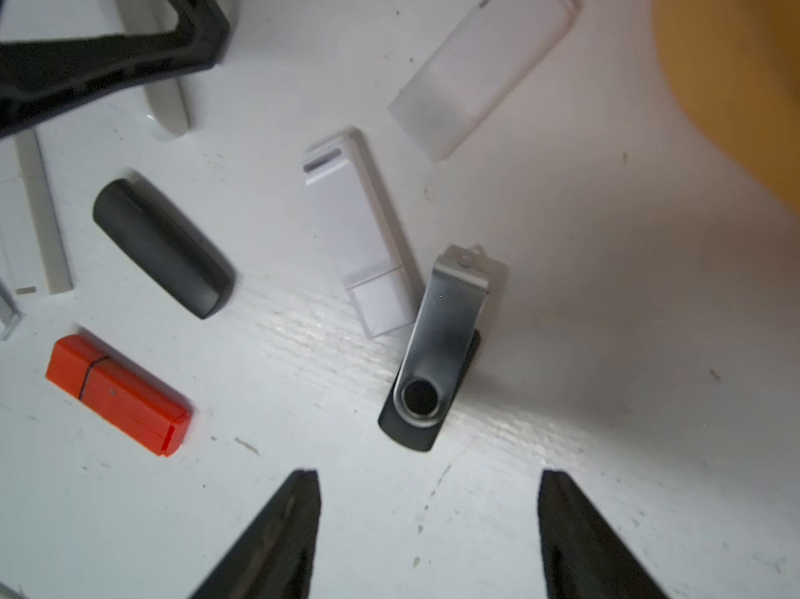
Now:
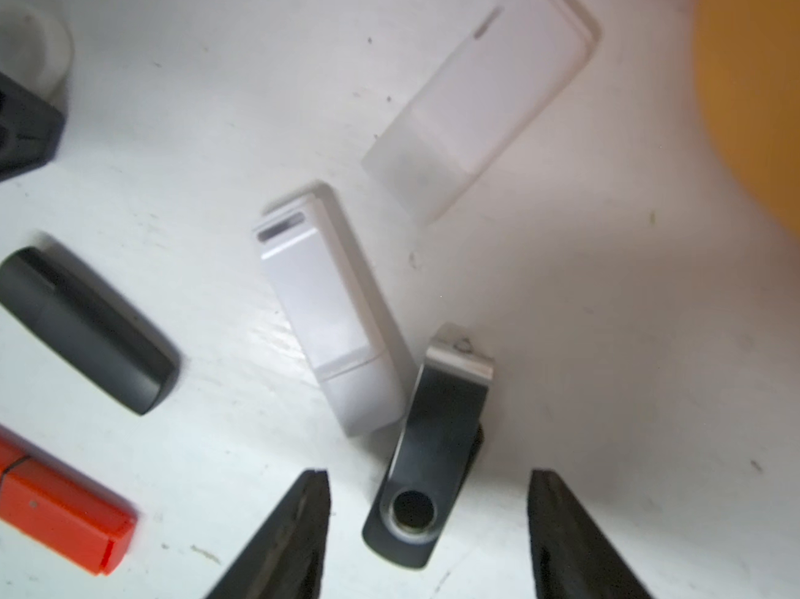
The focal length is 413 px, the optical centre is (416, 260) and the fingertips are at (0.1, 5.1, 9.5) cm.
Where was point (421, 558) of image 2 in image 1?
[427, 443]
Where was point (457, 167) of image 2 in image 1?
[464, 112]
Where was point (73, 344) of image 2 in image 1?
[153, 257]
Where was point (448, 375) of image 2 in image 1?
[451, 284]
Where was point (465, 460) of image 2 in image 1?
[465, 356]
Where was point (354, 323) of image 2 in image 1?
[377, 241]
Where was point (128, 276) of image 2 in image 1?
[197, 205]
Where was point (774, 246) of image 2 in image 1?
[728, 183]
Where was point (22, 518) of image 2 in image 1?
[103, 405]
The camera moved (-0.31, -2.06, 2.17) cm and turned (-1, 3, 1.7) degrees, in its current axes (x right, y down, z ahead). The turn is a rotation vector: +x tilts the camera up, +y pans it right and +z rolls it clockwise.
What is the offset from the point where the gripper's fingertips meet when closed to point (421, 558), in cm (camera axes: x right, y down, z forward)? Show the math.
In image 1: (427, 443)
Lens distortion: small
Without the rotation = (427, 443) rotated by (1, -3, -1.7) degrees = (411, 434)
Parallax in y = 434 − 558 = -124 px
Pixels from centre = 434 − 260 = 174 px
Depth = (focal length × move down − pixels from centre × move ahead) ÷ parallax = (413 × (-2.06) − 174 × 2.17) ÷ (-124) = (-850.78 − 377.58) ÷ (-124) = -1228.36 ÷ (-124) = 9.9 cm
Right of the camera ≈ 0.1 cm
Down from the camera ≈ 6.7 cm
From the fingertips = (right, down, depth) − fingertips = (0.1, 6.7, 9.9) − (0.1, 5.1, 9.5) = (0.0, 1.6, 0.4) cm
Between the fingers? maybe
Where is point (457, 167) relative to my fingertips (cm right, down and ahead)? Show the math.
In image 1: (464, 112)
Lens distortion: small, but non-square pixels can throw off triangulation
Depth by eye ≈ 9.2 cm
Right of the camera ≈ 0.9 cm
Down from the camera ≈ -1.9 cm
From the fingertips = (right, down, depth) − fingertips = (0.9, -1.9, 9.2) − (0.1, 5.1, 9.5) = (0.8, -7.0, -0.3) cm
Between the fingers? no
